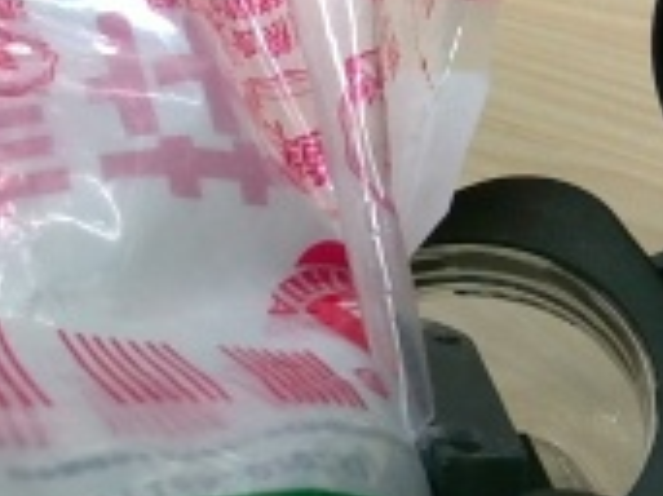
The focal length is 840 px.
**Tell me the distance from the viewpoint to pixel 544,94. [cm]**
28.5cm

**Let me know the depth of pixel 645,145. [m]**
0.260m

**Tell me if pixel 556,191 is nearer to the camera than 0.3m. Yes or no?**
yes

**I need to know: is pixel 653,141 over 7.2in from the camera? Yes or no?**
yes

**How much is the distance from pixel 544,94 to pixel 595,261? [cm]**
16.7cm

